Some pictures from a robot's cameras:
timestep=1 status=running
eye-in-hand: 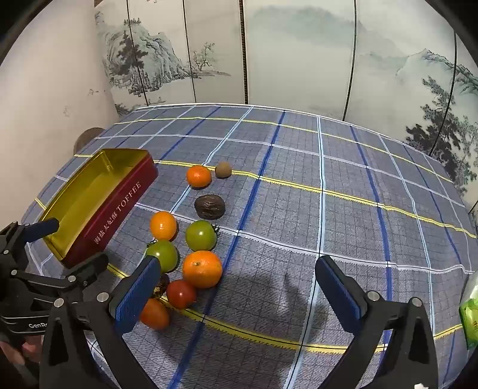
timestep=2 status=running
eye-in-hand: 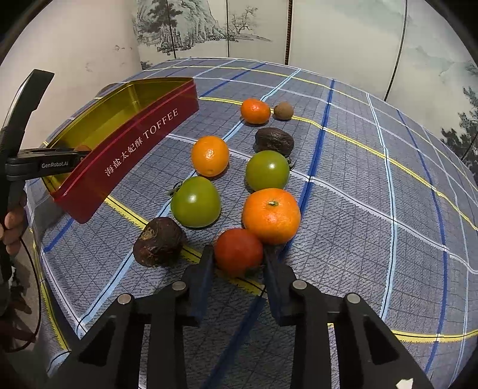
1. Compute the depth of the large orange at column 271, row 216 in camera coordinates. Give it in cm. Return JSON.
{"result_cm": 11.2}
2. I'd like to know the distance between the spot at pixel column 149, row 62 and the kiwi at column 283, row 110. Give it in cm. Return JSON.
{"result_cm": 174.0}
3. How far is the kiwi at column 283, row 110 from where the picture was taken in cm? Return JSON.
{"result_cm": 21.4}
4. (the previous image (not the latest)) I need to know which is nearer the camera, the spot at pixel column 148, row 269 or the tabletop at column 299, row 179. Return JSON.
{"result": "spot at pixel column 148, row 269"}
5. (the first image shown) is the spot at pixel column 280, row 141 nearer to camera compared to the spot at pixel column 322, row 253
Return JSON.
{"result": false}
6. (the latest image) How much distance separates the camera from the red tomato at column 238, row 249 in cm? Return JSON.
{"result_cm": 10.2}
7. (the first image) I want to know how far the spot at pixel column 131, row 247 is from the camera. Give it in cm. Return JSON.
{"result_cm": 21.8}
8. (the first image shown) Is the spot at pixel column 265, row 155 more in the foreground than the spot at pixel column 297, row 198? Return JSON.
{"result": false}
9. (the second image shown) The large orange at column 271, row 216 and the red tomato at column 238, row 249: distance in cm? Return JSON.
{"result_cm": 3.0}
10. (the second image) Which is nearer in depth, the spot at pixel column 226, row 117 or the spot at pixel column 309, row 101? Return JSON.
{"result": "spot at pixel column 226, row 117"}
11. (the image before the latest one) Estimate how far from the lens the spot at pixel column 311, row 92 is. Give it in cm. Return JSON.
{"result_cm": 68.6}
